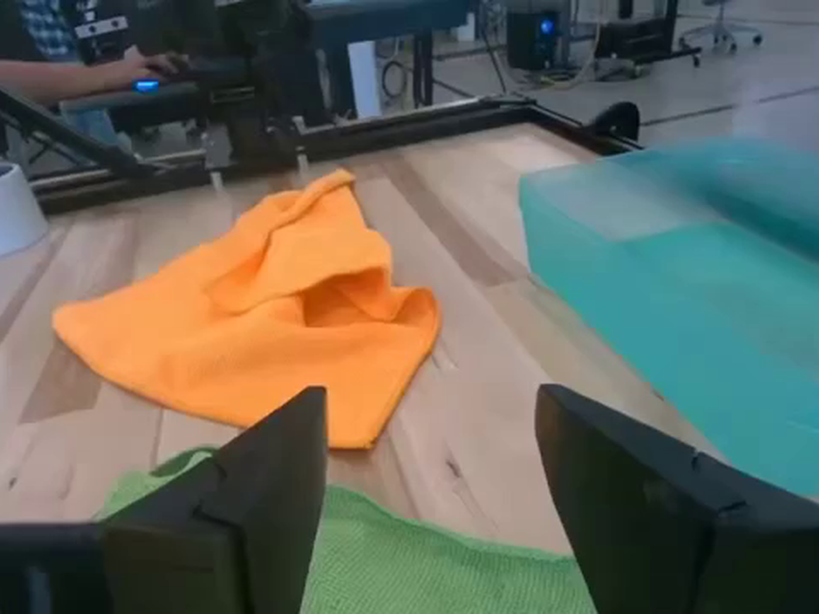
Input: Would pulling the orange towel at (272,314) to the left bring it closer to the centre of the photo?
Output: no
Input: To lose sight of the orange towel at (272,314) as quickly as possible by panning, which way should the camera go, right or left?
Output: right
